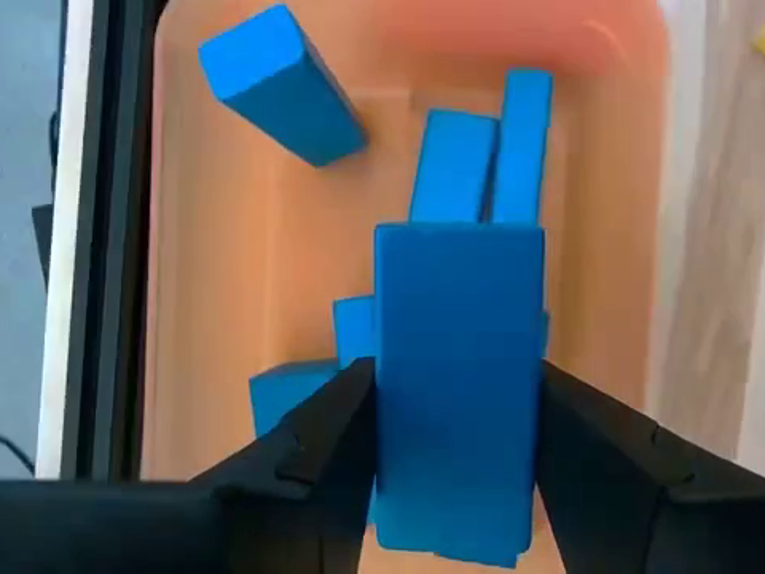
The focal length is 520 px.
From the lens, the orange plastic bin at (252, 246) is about 20 centimeters away.
